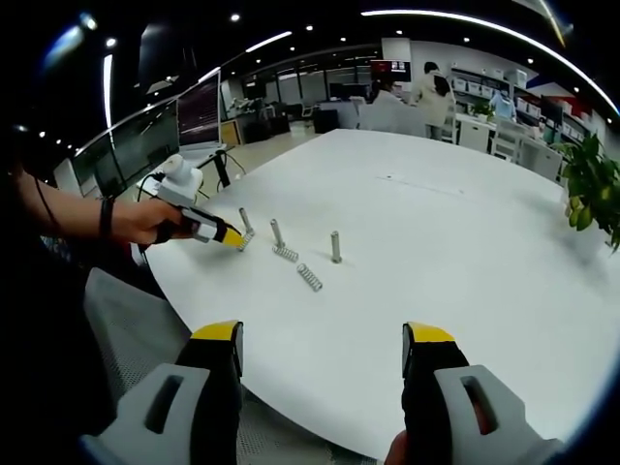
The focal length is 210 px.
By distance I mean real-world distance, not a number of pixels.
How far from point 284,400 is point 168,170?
34.8cm

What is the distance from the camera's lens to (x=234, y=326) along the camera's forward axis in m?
0.095

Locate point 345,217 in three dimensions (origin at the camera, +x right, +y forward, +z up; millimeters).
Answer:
(58, 429, 41)

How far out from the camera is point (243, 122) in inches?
167.35

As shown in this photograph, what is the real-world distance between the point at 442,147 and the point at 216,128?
3.061 ft

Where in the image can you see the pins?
(276, 232)

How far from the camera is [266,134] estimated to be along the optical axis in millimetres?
4573

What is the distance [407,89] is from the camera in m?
2.413

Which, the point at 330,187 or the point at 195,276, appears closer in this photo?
the point at 195,276

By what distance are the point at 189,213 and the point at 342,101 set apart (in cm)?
491.0

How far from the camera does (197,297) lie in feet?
1.004

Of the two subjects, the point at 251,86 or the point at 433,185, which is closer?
the point at 433,185

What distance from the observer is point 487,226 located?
34.7cm

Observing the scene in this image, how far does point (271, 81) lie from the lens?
177.39 inches

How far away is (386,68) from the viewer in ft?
7.534

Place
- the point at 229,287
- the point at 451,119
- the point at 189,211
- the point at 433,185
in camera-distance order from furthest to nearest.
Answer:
the point at 451,119 → the point at 433,185 → the point at 229,287 → the point at 189,211

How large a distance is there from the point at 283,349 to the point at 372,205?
349 mm

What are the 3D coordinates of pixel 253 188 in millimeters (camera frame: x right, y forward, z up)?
(-202, 607, 151)
